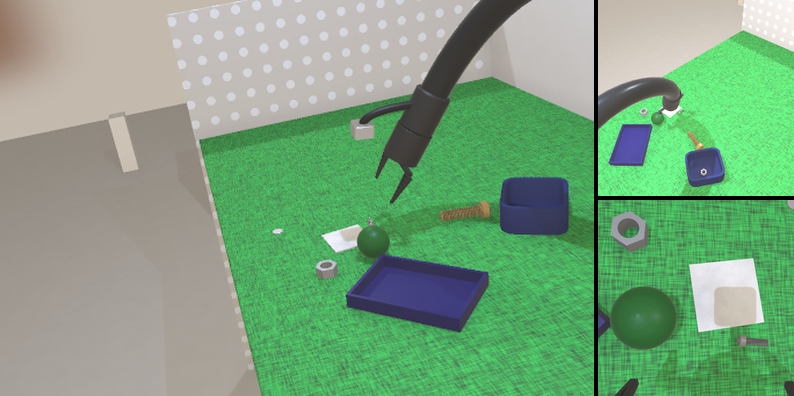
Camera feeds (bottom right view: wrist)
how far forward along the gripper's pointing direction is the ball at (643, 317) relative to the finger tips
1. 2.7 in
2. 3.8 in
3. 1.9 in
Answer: 3.
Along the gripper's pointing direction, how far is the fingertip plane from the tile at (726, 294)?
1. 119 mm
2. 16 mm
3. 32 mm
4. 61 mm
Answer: 1.
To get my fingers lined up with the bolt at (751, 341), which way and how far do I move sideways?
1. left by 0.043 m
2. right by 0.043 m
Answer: 2.
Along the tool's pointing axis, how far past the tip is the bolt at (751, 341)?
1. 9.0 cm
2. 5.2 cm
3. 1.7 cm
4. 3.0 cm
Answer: 1.
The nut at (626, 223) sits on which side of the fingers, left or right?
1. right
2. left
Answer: 2.
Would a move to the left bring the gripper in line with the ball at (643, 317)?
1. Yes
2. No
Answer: 1.
